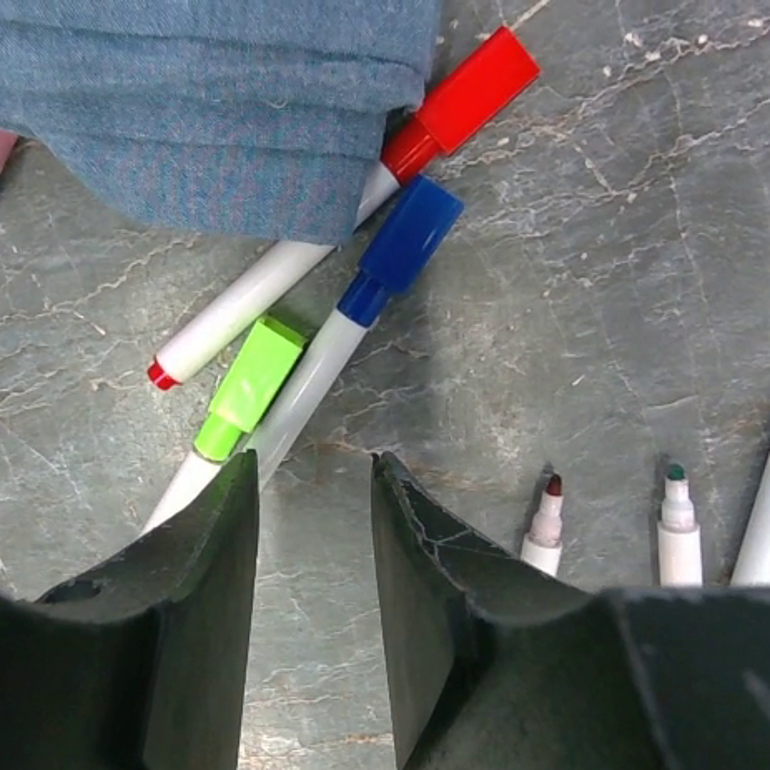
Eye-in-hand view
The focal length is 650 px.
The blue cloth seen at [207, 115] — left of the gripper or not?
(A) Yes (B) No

(A)

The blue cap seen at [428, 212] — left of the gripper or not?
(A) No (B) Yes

(A)

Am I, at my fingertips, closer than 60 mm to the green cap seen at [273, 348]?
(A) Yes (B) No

(A)

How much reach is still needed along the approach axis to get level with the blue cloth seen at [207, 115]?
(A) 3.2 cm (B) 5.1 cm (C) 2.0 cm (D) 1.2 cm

(A)

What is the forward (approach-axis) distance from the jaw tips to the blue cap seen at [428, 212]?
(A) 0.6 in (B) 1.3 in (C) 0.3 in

(B)

